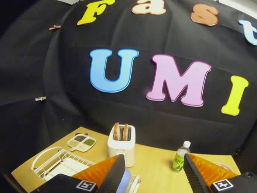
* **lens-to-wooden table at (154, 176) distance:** 419 millimeters
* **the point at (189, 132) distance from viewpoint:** 675 millimeters
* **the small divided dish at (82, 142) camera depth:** 650 millimeters
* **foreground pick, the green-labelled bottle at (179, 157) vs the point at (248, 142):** the green-labelled bottle at (179, 157)
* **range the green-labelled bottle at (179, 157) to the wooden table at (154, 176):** 162 millimeters
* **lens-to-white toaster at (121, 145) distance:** 463 millimeters
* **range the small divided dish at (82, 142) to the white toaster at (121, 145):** 327 millimeters
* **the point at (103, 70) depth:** 748 millimeters
